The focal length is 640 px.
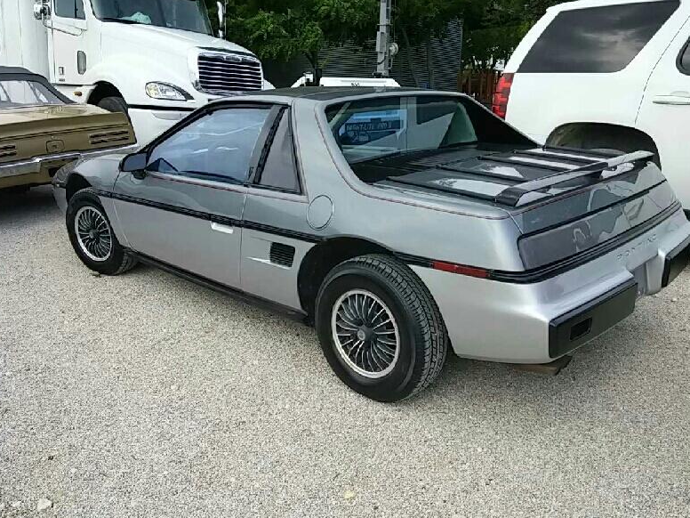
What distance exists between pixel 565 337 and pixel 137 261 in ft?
10.7

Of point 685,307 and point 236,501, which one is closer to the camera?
point 236,501

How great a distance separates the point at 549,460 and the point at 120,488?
178 cm

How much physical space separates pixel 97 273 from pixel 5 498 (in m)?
2.71

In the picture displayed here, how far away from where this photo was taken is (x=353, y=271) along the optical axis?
3.04 metres

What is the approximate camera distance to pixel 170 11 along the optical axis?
375 inches

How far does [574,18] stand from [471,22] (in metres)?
10.9

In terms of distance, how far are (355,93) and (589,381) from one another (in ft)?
6.77

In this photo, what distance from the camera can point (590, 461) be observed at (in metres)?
2.71

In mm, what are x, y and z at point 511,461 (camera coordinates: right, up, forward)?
(713, -865, 2731)

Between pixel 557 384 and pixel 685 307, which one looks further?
pixel 685 307

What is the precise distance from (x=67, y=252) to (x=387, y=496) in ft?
13.9

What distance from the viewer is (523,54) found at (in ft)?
18.6

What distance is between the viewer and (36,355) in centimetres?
370

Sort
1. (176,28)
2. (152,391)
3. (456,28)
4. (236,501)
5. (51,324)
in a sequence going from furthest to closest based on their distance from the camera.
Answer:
(456,28), (176,28), (51,324), (152,391), (236,501)

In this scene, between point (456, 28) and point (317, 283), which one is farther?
point (456, 28)

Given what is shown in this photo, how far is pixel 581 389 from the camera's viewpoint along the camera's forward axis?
10.8ft

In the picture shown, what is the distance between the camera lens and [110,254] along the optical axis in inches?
190

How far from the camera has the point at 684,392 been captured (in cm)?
325

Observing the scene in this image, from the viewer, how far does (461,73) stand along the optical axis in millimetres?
17853

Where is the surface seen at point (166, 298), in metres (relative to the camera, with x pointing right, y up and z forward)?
(-1.28, -0.28, 4.57)

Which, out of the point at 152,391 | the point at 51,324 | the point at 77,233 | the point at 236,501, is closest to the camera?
the point at 236,501

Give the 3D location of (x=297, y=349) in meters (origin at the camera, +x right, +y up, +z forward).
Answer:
(-0.28, -0.54, 3.79)
